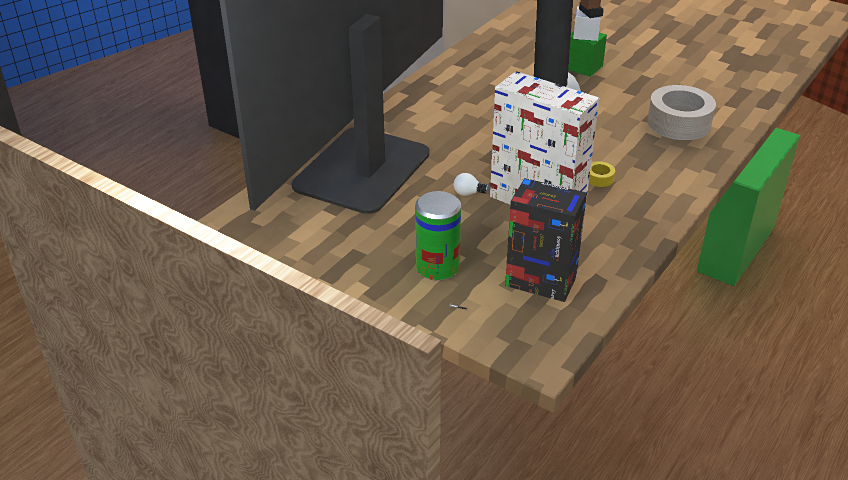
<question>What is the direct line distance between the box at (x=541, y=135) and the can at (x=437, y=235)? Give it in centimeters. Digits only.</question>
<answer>24</answer>
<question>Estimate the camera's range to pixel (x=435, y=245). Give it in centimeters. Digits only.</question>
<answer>137</answer>
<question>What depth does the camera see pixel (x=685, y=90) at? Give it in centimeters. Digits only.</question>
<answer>177</answer>
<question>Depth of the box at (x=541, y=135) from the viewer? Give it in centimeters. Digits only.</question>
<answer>145</answer>
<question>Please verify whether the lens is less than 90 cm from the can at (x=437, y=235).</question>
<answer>No.</answer>
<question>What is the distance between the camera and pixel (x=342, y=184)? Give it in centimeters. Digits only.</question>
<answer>160</answer>
